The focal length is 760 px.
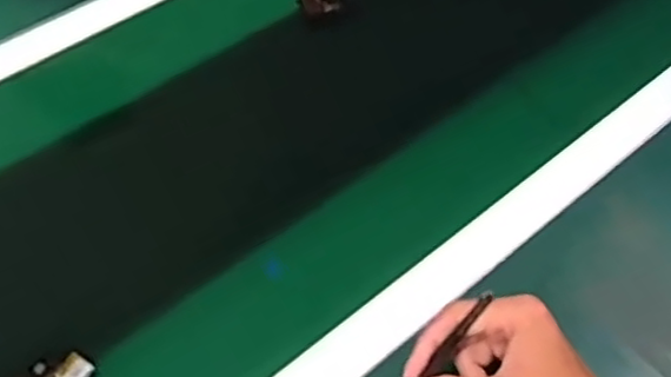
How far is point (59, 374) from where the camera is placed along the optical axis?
0.562 metres

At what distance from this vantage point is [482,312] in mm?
464

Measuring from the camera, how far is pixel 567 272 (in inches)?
21.31

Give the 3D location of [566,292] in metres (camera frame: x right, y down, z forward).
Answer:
(0.168, 0.076, 0.538)

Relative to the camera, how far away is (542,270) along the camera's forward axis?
0.548 metres

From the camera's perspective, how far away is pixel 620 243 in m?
0.557

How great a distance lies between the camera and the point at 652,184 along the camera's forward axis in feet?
1.921

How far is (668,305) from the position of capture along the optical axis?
527 mm

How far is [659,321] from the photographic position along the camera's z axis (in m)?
0.521

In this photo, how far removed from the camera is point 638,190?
0.580 metres

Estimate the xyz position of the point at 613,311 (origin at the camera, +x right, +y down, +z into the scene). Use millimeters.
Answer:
(199, 89, 523)
